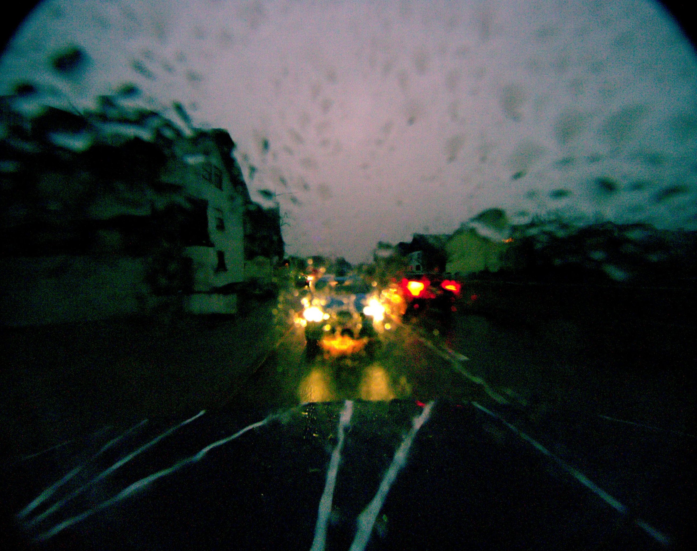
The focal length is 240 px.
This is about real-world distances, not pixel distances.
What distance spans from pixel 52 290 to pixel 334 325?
9415 millimetres

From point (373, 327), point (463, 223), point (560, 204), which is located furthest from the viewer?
point (463, 223)

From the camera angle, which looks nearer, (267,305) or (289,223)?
(267,305)

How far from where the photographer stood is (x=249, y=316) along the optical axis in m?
9.73

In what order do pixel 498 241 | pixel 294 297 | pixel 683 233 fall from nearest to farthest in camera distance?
pixel 294 297 → pixel 498 241 → pixel 683 233

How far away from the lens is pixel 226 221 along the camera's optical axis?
1755 centimetres

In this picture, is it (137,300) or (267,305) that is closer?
(137,300)

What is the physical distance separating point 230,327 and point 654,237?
69942 mm

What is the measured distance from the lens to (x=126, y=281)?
26.0 ft

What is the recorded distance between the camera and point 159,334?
6.75 metres

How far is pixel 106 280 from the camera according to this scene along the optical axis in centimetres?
784

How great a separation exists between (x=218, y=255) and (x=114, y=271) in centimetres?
898

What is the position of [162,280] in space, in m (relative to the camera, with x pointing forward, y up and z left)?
(8.95, -0.07, 6.85)

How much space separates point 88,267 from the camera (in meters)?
7.78

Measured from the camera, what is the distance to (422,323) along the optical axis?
25.1ft

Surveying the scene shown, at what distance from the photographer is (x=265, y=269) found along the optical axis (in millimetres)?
29027

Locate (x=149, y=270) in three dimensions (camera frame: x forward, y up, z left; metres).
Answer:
(8.15, 0.26, 6.67)

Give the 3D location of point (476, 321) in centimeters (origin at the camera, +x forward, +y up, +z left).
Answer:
(849, -149, -441)

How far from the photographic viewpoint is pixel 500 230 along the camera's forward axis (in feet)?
121

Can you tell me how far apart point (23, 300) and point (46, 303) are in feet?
2.10

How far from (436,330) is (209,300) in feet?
24.0

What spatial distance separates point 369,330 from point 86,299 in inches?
361

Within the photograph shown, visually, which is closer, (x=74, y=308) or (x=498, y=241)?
(x=74, y=308)
